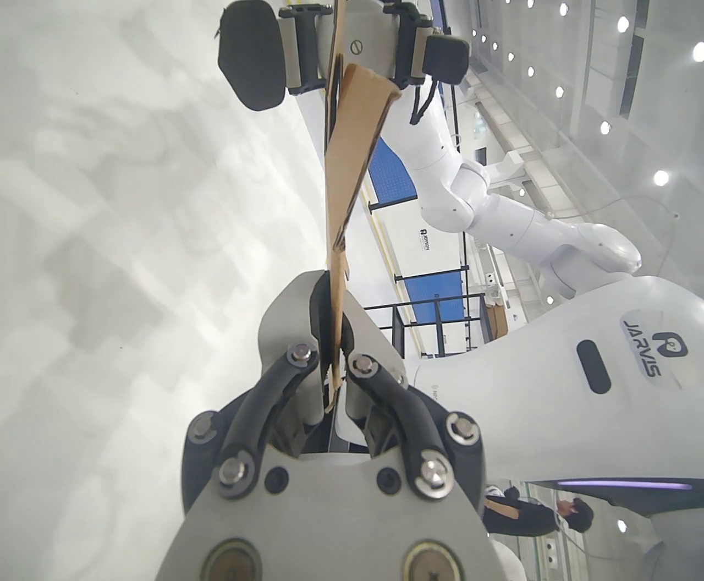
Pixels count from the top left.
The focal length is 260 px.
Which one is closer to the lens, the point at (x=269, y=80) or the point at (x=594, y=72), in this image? The point at (x=269, y=80)
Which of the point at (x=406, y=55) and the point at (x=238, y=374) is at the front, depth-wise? The point at (x=406, y=55)
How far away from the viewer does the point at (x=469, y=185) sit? 40.1cm
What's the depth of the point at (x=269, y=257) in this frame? 39.5cm
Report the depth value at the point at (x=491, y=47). 504.6cm
